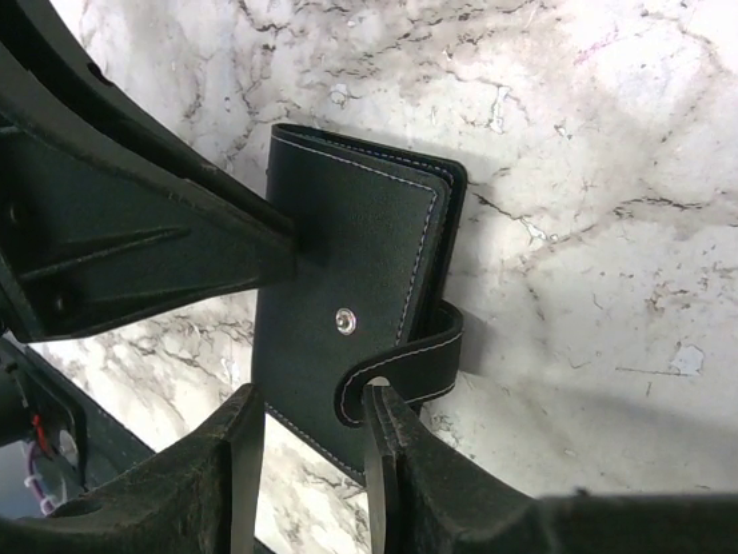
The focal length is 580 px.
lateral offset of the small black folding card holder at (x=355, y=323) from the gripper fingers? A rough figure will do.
right by 1 cm
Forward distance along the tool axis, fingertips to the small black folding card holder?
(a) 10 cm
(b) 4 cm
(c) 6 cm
(b) 4 cm
